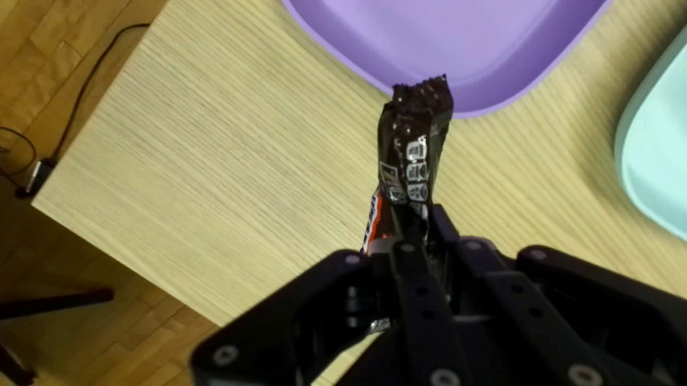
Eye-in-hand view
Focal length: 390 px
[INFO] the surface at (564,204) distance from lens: 296 mm
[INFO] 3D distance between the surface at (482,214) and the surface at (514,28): 132 mm
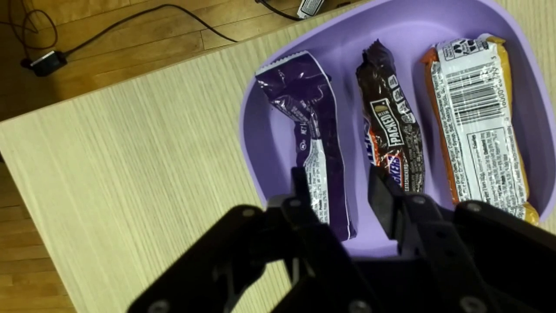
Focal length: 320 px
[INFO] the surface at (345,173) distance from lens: 242 mm
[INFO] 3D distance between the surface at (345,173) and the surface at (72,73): 1159 mm
